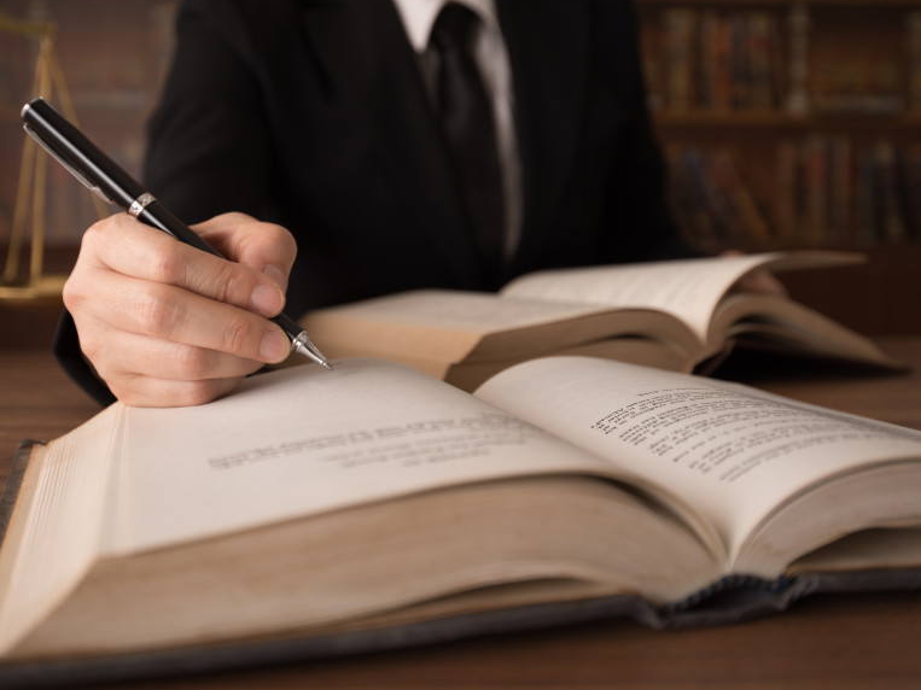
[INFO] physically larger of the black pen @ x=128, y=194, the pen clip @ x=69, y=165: The black pen
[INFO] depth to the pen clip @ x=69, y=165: 44.8 cm
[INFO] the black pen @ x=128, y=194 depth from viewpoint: 45.1 cm
